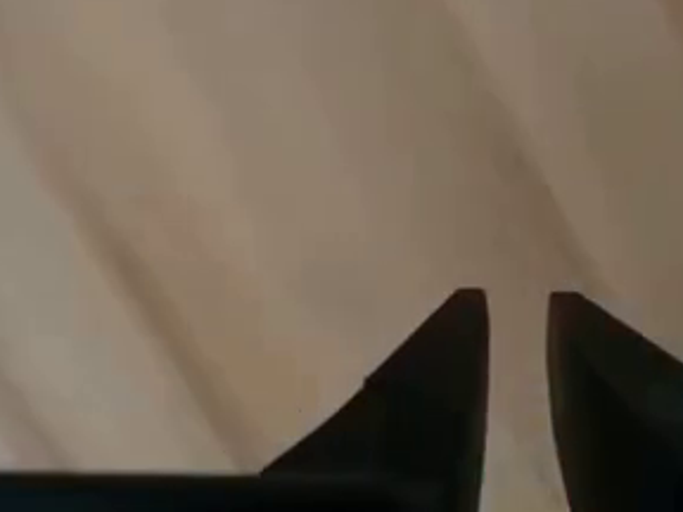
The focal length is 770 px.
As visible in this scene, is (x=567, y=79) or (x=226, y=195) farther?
(x=226, y=195)

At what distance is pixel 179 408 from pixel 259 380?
1.33 inches

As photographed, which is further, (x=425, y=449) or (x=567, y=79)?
(x=567, y=79)

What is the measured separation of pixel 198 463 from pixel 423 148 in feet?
0.44

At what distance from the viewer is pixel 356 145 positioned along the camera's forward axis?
0.697 feet

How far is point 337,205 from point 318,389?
0.194 feet

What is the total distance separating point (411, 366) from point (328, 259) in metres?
0.15

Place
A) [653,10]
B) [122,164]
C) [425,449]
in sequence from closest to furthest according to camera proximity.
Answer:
[425,449] < [653,10] < [122,164]

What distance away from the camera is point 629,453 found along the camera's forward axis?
0.07 m

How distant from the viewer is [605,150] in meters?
0.18

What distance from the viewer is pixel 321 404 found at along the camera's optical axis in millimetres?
243

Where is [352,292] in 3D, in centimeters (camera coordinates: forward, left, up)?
(22.7, -0.4, -1.0)

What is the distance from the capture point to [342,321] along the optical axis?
0.758 feet

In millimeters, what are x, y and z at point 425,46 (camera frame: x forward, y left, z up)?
(196, -22, 55)

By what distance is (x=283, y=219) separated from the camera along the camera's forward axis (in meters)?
0.23

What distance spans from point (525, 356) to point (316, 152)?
0.08 m

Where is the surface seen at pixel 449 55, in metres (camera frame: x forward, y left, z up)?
(0.195, -0.028, 0.052)

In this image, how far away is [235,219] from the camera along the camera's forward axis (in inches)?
9.27

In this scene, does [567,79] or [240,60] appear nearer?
[567,79]

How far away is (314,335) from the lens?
0.775 feet

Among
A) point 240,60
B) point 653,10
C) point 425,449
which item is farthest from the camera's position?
point 240,60

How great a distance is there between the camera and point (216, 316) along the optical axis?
9.79 inches

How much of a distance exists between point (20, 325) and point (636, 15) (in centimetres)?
22.5
